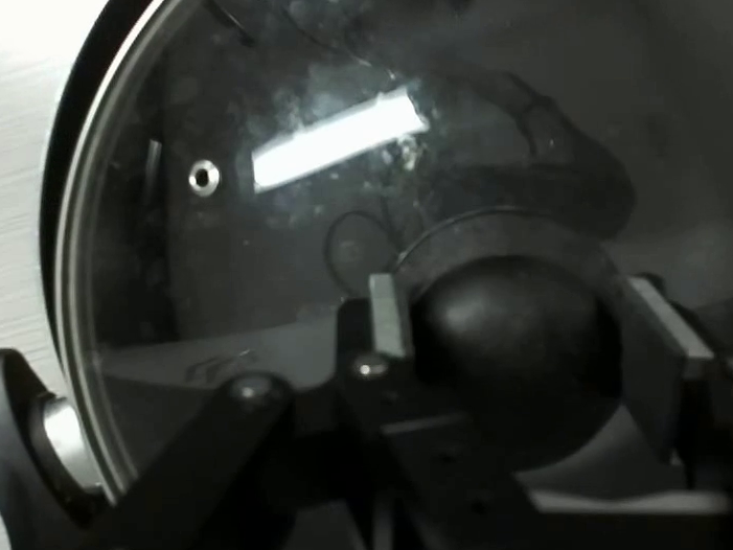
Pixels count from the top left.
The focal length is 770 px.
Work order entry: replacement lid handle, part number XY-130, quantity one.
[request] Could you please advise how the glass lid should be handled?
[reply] Gently, lifting it by its knob.
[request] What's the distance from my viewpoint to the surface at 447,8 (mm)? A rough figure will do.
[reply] 182mm
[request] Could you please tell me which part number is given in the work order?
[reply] Part number XY-130.
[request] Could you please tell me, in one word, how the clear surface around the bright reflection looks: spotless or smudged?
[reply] Smudged
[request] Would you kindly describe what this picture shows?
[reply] A gripper's dark jaws are positioned around a rounded black knob on a glass lid with a metal rim, which reflects a bright light.
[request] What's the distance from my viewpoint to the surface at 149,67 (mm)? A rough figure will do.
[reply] 193mm
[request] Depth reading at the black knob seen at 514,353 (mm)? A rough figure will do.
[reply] 148mm
